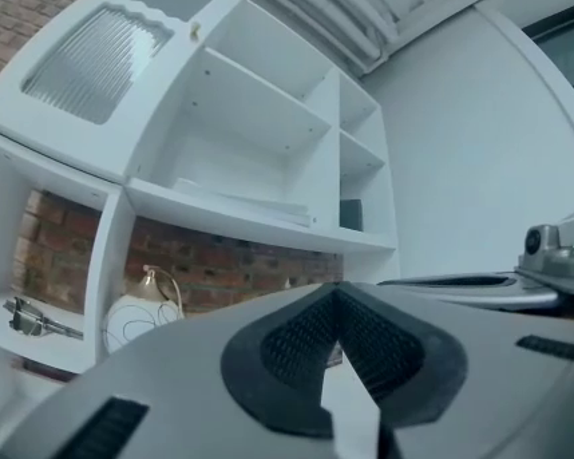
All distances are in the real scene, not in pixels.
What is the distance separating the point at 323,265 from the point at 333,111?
56.6 cm

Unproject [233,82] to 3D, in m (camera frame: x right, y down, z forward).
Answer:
(-0.140, -0.331, 0.397)

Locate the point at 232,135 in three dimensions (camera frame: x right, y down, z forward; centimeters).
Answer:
(-18.1, -28.4, 59.3)

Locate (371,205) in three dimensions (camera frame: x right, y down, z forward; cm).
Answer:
(30.0, -8.0, 68.1)

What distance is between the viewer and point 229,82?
1.303ft

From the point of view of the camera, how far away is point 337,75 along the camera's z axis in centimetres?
56.5

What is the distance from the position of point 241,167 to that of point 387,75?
1.296 m

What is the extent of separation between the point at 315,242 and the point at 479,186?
729mm

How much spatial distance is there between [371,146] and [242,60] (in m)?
0.605

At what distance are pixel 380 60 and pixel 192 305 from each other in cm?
157.7

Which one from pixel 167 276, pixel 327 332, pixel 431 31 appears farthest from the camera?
pixel 431 31

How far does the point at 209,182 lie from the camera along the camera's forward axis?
0.549 meters

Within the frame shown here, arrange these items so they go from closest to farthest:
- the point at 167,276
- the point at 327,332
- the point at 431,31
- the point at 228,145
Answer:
1. the point at 327,332
2. the point at 167,276
3. the point at 228,145
4. the point at 431,31

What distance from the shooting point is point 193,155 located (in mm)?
529

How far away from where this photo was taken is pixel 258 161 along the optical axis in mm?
640

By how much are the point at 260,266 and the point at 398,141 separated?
0.975 m

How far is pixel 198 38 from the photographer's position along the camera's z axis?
11.38 inches

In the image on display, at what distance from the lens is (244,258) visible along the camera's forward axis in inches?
25.07

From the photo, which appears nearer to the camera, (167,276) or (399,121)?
(167,276)

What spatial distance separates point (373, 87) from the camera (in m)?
1.144

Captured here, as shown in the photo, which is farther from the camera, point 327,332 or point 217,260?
point 217,260

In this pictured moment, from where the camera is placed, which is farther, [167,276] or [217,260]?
[217,260]

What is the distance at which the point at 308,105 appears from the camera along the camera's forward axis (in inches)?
25.82
